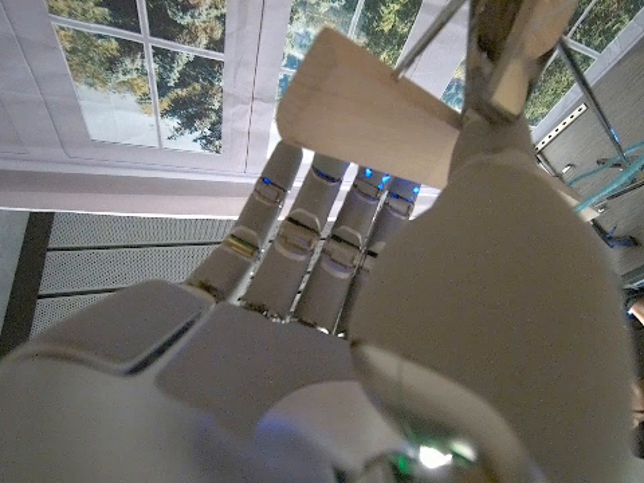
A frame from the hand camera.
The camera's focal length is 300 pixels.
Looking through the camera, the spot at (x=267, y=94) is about 62.7 cm away.
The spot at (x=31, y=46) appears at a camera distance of 49.6 cm.
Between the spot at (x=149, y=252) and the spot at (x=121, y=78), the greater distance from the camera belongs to the spot at (x=149, y=252).
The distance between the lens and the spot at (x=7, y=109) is 55.6 cm.
